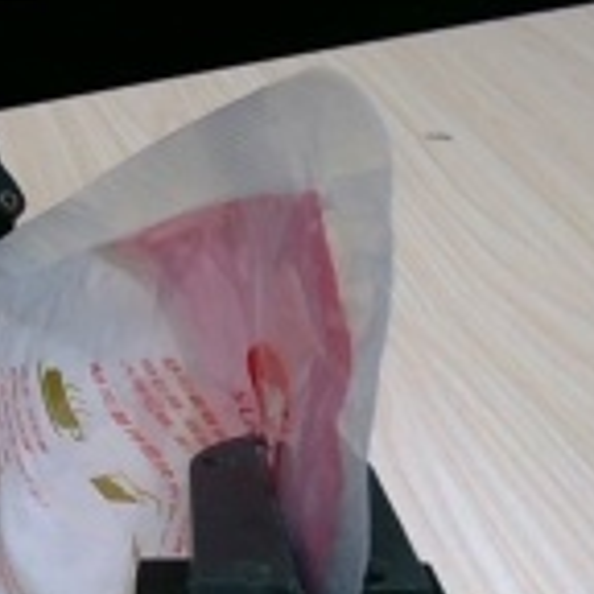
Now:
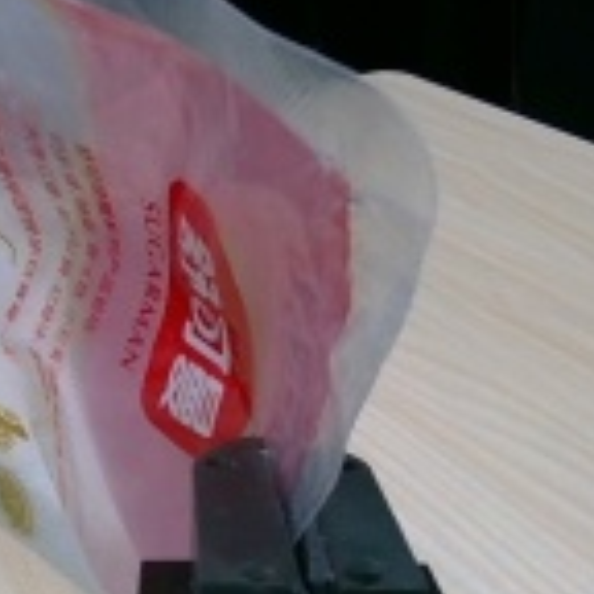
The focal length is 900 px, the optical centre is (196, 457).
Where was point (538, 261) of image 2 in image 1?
out of view
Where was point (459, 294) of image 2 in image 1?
out of view
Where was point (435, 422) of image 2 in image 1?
out of view
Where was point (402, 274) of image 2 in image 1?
moved
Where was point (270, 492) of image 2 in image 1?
on the gripper
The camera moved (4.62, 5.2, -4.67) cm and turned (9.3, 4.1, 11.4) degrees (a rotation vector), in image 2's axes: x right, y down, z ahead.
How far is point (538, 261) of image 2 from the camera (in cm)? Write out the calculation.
In image 1: out of view, so can't triangulate
Estimated depth ≈ 46.9 cm
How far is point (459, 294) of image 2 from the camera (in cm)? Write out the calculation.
In image 1: out of view, so can't triangulate
Estimated depth ≈ 45.3 cm
